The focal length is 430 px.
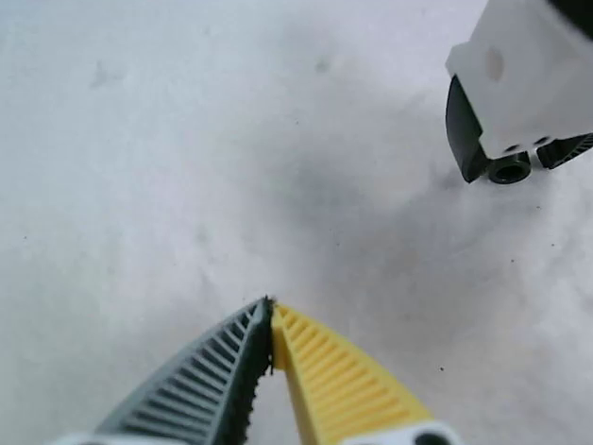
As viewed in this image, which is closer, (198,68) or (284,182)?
(284,182)

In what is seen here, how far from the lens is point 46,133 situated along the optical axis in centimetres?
26.3

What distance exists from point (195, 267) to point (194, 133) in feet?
0.281

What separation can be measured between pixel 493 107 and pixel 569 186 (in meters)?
0.095

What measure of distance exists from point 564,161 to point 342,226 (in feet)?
0.341

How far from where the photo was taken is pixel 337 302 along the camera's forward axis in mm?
185

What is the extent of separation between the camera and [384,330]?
177mm

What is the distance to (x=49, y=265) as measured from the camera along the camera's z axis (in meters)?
0.215

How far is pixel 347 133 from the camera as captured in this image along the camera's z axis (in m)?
0.232

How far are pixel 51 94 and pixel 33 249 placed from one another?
0.118 m

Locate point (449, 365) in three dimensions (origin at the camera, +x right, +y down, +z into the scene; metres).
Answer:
(0.060, 0.056, 0.167)

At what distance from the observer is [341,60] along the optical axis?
10.28 inches

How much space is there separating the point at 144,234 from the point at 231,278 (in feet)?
0.178

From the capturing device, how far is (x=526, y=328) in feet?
0.558

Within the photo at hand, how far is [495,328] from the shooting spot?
0.172m

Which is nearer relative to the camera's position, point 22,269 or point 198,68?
point 22,269

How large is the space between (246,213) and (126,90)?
0.129 meters

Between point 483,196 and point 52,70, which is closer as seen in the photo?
point 483,196

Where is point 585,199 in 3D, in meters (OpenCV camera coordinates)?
(0.132, -0.010, 0.194)

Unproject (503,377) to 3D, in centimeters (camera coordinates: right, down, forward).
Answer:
(7.9, 5.9, 16.2)

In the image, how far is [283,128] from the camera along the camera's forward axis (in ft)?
0.787
